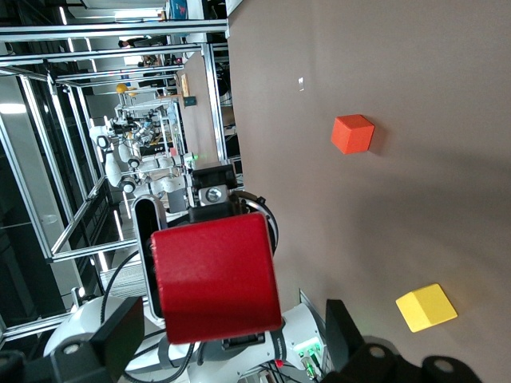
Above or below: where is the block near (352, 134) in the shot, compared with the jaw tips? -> The block near (352, 134) appears above the jaw tips in the shot.
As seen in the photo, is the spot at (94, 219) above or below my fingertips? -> The spot at (94, 219) appears above the fingertips in the photo.
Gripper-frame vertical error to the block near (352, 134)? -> Just 11.5 centimeters up.
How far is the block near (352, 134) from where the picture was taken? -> Depth: 51.3 centimeters.
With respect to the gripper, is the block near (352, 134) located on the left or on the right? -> My answer: right.
